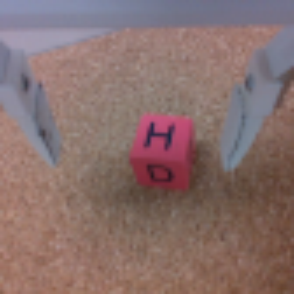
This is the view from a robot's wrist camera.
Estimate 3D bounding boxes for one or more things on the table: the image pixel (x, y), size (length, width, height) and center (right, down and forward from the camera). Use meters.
pink letter cube: [162, 148], [0.036, 0.035, 0.035], [0.012, 0.005, 0.244] m

